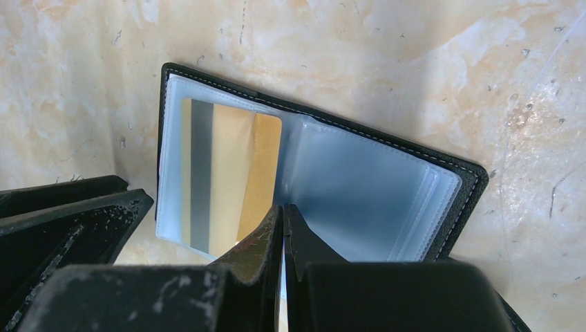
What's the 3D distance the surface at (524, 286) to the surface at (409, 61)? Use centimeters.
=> 10.2 centimetres
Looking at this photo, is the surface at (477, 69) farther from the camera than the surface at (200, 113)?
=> no
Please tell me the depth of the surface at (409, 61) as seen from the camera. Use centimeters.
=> 11.6 centimetres
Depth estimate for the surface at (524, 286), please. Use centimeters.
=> 11.9 centimetres
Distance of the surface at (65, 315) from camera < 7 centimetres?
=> yes
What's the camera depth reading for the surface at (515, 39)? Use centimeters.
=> 10.1 centimetres
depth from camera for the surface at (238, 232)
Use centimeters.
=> 15.6 centimetres
